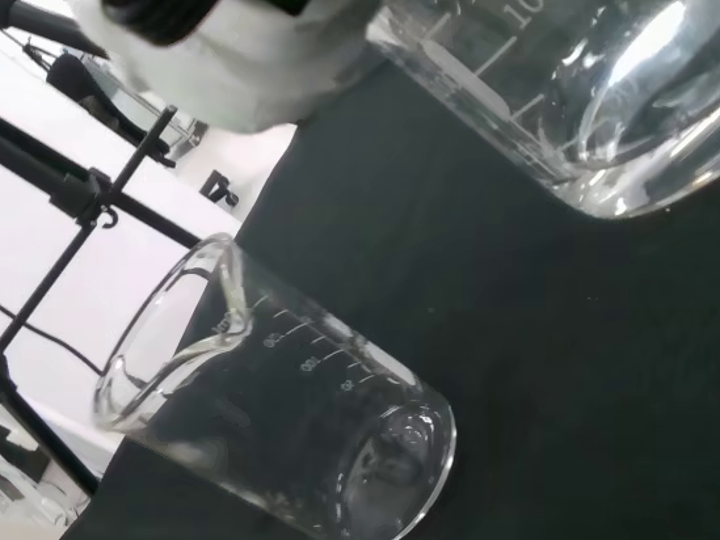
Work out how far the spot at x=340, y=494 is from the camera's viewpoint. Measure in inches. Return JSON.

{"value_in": 9.6}

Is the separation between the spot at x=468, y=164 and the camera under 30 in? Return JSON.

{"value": true}

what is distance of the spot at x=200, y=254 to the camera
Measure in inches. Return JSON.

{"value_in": 9.9}

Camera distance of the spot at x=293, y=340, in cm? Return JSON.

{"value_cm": 23.3}

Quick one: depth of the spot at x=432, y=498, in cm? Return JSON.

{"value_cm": 25.1}

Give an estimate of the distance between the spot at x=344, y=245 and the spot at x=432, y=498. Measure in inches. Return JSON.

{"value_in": 8.1}

